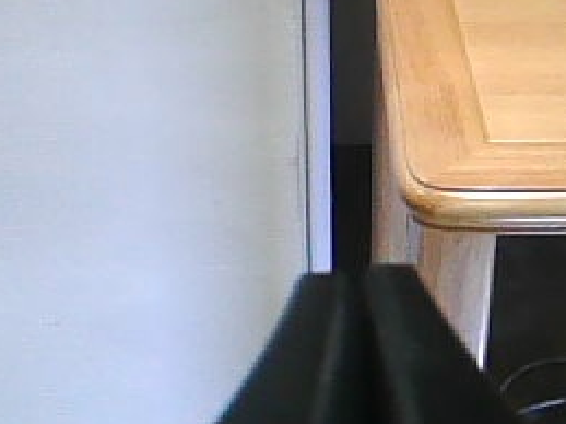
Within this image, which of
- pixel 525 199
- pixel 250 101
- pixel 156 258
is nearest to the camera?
pixel 525 199

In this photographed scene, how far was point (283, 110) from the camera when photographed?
0.803 meters

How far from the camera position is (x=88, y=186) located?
84.8cm

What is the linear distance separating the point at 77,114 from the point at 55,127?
0.021 metres

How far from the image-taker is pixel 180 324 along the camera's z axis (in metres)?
0.925

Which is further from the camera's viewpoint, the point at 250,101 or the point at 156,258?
the point at 156,258

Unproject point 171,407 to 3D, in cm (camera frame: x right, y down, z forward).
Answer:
(-9.5, 16.7, 97.8)

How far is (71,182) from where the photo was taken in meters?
0.846

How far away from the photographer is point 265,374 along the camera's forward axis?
9.6cm

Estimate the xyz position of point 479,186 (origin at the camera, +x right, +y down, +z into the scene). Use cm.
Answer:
(8.9, -1.1, 48.9)

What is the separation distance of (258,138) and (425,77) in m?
0.266

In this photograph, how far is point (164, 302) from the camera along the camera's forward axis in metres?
0.911

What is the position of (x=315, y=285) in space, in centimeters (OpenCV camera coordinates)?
(0.4, 0.8, 11.5)

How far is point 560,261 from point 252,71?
73.8 centimetres

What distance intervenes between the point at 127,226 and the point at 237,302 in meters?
0.113

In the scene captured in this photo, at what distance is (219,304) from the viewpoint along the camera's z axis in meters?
0.911

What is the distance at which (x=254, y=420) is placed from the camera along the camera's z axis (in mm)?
89

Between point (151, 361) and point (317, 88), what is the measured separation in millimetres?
295

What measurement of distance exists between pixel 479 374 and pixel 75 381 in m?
0.896

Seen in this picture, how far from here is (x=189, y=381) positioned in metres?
0.959

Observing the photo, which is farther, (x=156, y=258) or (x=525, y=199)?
(x=156, y=258)

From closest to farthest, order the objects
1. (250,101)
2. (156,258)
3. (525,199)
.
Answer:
(525,199), (250,101), (156,258)
